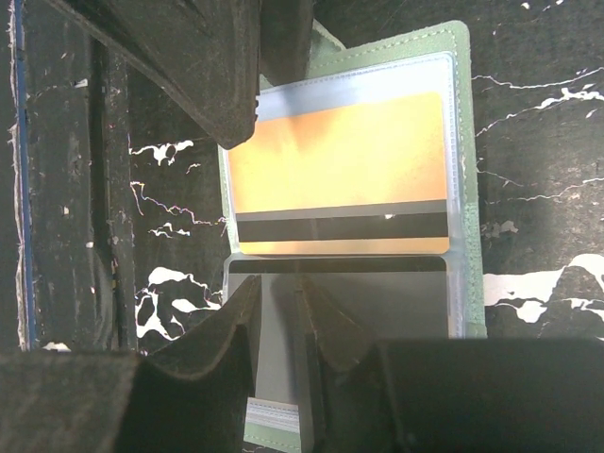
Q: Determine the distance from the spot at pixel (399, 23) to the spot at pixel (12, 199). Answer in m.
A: approximately 0.261 m
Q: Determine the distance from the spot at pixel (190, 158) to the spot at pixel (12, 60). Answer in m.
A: approximately 0.165 m
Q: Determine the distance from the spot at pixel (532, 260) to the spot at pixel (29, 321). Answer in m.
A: approximately 0.290 m
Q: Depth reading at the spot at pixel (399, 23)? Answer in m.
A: approximately 0.155 m
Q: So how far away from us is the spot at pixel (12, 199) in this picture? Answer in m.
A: approximately 0.263 m
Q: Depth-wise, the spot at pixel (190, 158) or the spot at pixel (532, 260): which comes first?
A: the spot at pixel (532, 260)
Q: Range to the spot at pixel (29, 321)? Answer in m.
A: approximately 0.261 m
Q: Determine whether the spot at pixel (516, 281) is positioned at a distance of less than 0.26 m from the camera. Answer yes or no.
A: yes
